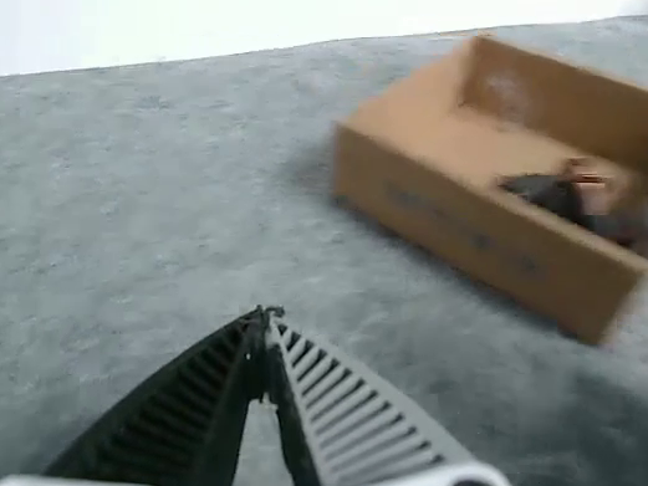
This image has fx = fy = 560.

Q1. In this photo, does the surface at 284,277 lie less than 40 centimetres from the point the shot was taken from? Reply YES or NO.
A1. YES

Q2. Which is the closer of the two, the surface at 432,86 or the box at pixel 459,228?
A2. Looking at the surface at 432,86 and the box at pixel 459,228, the camera sits closer to the box at pixel 459,228.

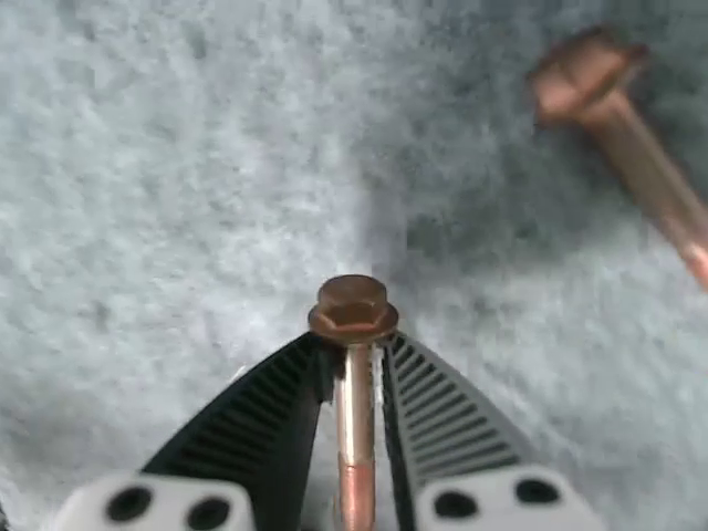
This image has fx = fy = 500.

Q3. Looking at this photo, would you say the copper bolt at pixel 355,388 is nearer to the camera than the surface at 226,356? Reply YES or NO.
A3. YES

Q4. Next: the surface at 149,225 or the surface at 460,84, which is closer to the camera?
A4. Of the surface at 149,225 and the surface at 460,84, the one in front from the camera's view is the surface at 460,84.

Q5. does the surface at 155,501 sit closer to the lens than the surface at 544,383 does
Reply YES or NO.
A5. YES

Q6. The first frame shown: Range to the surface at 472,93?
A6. From where the picture was taken, the surface at 472,93 is about 38.7 centimetres away.

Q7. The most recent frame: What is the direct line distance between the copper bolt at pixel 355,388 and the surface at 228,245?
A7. The surface at 228,245 lies at a distance from the copper bolt at pixel 355,388 of about 5.7 centimetres.

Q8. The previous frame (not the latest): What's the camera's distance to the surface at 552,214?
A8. The surface at 552,214 appears at a camera distance of 29.3 centimetres.

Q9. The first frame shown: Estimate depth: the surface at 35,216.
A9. As far as I can tell, the surface at 35,216 is 28.2 centimetres from the camera.

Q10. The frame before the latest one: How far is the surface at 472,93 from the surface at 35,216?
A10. The surface at 472,93 and the surface at 35,216 sit about 28.4 centimetres from each other.

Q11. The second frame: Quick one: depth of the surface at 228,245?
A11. The surface at 228,245 has a depth from the camera of 14.5 centimetres.

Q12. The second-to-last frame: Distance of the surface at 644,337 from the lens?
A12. From where the picture was taken, the surface at 644,337 is about 25.1 centimetres away.

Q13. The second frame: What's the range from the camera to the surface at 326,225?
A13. Along the camera's viewing axis, the surface at 326,225 is 13.3 centimetres out.

